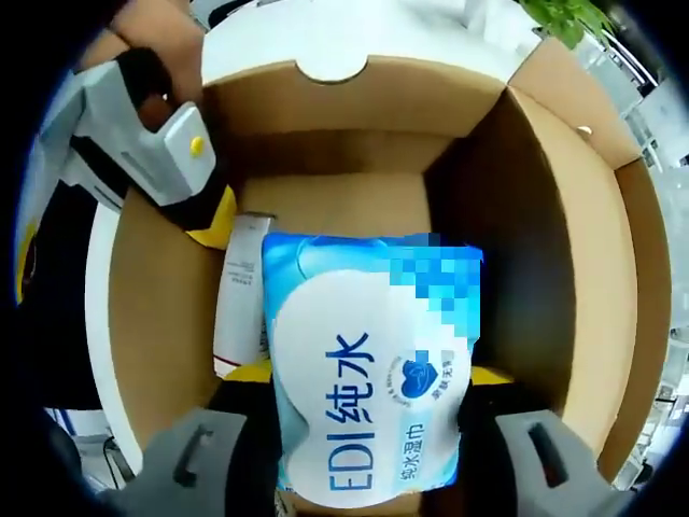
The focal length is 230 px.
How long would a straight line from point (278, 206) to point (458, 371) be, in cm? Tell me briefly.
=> 14.0cm or so.
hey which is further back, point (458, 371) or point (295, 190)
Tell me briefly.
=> Point (295, 190) lies farther out.
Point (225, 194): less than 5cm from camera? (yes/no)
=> no
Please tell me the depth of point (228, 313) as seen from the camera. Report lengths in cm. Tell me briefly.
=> Somewhere near 10.3cm.
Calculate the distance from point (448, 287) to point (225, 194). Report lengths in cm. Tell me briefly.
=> Around 11.0cm, point to point.
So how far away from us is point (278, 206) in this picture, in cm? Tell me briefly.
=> Roughly 14.3cm from the viewpoint.
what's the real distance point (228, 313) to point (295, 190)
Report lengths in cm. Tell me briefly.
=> Around 9.0cm, point to point.
